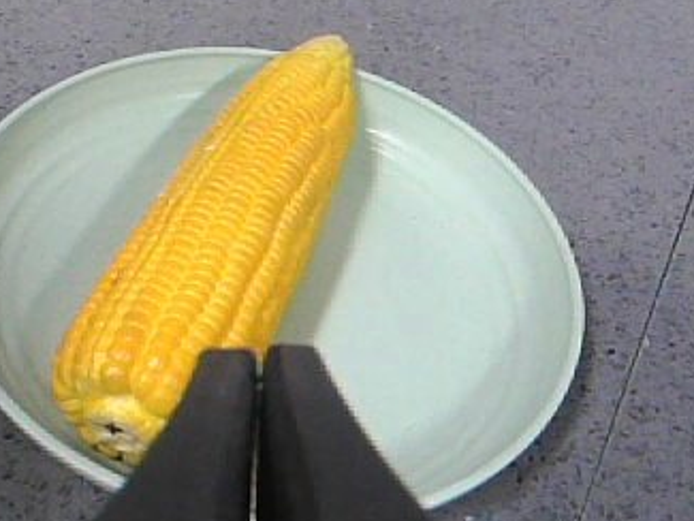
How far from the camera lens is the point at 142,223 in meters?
0.307

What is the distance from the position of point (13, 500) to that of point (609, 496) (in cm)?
15.5

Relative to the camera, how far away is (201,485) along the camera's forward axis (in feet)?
0.286

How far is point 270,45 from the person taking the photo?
1.349 feet

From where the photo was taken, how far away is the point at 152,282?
27.6 cm

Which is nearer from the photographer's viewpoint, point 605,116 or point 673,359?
point 673,359

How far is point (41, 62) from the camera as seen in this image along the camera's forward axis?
0.379 meters

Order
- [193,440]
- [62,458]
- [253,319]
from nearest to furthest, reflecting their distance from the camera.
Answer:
[193,440], [62,458], [253,319]

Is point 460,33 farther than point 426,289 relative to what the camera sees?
Yes

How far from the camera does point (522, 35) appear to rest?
0.449 m

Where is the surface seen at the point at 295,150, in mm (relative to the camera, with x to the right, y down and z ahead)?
(-15, -33, 314)

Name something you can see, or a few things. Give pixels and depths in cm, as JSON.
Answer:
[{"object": "green plate", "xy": [477, 302], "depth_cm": 32.6}]

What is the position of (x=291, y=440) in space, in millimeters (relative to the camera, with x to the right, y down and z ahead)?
(-5, 16, 97)

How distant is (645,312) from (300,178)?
0.121 metres

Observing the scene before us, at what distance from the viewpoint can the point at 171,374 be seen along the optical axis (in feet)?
0.866

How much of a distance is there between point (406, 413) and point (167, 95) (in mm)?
141

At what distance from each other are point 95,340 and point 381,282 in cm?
9.6

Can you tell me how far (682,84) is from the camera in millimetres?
445
